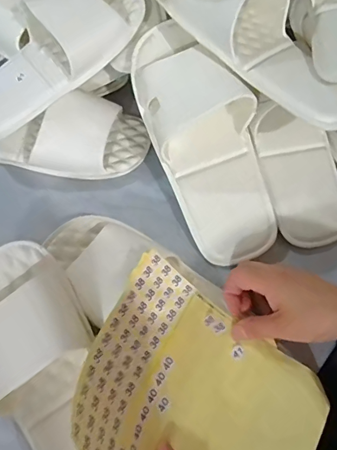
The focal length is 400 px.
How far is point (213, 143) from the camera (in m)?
0.396
